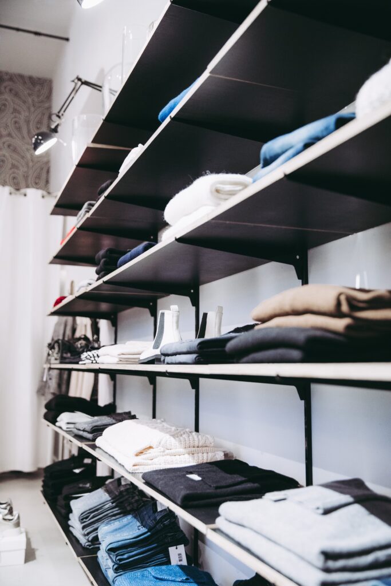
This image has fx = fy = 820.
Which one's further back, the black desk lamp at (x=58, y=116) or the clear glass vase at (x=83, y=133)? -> The black desk lamp
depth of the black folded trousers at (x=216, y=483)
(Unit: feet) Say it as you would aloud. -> Seven feet
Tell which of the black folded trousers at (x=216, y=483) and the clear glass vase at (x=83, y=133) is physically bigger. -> The black folded trousers
